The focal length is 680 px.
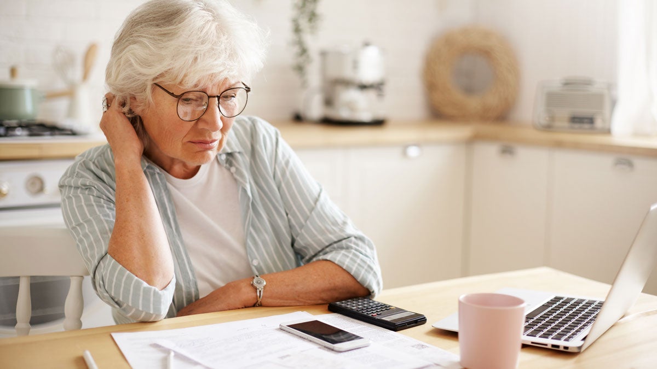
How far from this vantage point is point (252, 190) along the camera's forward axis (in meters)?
1.52

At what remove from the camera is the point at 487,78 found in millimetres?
3867

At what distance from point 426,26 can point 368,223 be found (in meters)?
1.38

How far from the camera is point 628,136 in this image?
2838 mm

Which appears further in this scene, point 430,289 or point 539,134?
point 539,134

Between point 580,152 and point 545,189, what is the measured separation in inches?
9.4

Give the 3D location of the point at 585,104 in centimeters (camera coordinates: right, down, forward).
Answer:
(113, -35, 297)

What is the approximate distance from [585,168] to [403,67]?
1.33 m

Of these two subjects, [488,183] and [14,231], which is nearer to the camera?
[14,231]

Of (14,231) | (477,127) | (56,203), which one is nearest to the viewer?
(14,231)

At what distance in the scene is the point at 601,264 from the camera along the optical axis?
8.76 feet

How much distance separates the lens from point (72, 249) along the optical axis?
1242mm

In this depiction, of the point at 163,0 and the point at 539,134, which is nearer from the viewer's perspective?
the point at 163,0

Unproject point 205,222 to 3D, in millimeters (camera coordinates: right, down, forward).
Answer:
(-269, 84, 1482)

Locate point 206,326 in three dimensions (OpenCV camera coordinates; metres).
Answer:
(-0.19, 0.22, 1.06)

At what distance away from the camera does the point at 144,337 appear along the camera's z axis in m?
1.01

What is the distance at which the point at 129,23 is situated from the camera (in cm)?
134

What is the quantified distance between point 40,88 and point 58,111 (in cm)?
12

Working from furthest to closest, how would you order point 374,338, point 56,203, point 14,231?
point 56,203, point 14,231, point 374,338

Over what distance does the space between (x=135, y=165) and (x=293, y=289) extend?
0.39 meters

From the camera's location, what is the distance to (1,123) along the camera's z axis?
2.46m

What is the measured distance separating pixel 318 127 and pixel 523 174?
927mm

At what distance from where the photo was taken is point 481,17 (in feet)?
12.7
